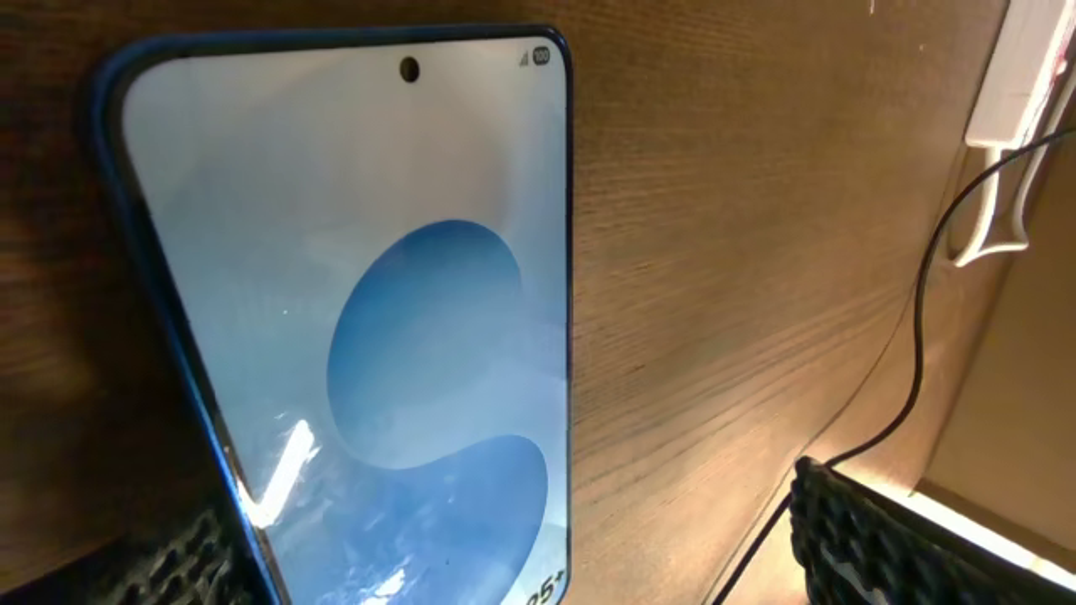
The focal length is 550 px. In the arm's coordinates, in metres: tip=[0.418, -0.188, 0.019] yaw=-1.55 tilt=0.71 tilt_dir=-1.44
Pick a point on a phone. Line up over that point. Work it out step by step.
Phone: pixel (333, 165)
Spot straight below the gripper: (458, 432)
Error right in the image ≈ -0.019 m
Error up in the image ≈ 0.055 m
Image right, in the arm's axes = (cos(yaw), sin(yaw)) = (cos(-1.55), sin(-1.55)) = (0.021, -1.000)
Image up, in the arm's axes = (-sin(yaw), cos(yaw)) = (1.000, 0.021)
Move = error right × image right + error up × image up = -0.019 × (0.021, -1.000) + 0.055 × (1.000, 0.021) = (0.055, 0.020) m
New position = tip + move = (0.418, -0.188) + (0.055, 0.020) = (0.473, -0.168) m
Length of the move = √(0.055² + 0.020²) = 0.059 m
Lined up already (within 0.02 m)? 0.059 ≥ 0.02, so no
